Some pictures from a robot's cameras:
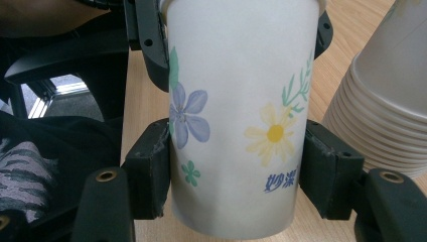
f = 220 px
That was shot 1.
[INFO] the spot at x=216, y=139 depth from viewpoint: 0.072 metres
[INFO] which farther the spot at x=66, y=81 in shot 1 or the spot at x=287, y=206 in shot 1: The spot at x=66, y=81 in shot 1
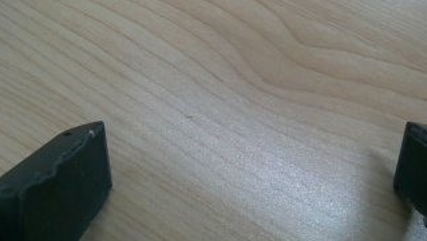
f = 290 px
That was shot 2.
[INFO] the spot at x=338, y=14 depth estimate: 0.127 metres
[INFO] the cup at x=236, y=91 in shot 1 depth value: 0.068 metres
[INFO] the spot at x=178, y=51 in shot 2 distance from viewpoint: 0.122 metres
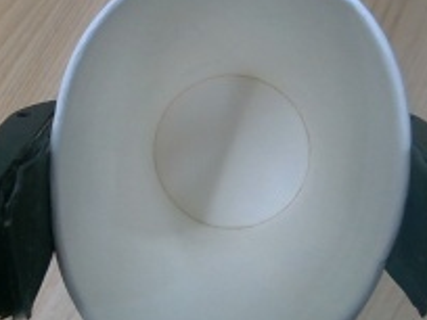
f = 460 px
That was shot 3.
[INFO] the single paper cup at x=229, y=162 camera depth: 0.139 metres
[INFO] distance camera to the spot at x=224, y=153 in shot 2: 0.102 metres
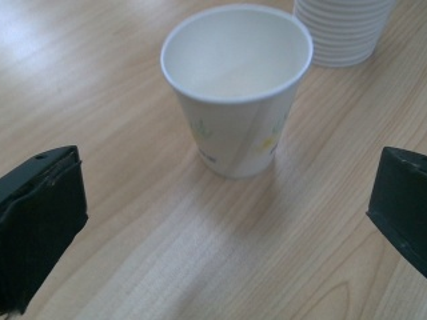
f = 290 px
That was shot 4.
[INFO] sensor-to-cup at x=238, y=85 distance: 0.187 metres
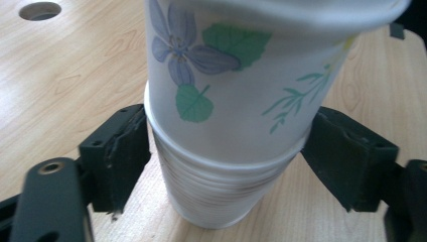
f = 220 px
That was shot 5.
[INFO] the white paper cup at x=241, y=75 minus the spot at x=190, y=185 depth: -0.042 metres
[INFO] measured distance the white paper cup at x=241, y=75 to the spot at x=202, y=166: 0.038 metres
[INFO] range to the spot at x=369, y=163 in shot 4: 0.188 metres
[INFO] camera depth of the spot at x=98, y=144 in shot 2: 0.079 metres
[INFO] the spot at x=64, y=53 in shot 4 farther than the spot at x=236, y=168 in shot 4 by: 0.103 metres
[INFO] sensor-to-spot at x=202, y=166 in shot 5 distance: 0.073 metres
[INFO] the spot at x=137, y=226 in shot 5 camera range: 0.150 metres
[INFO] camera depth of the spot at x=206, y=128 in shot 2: 0.106 metres
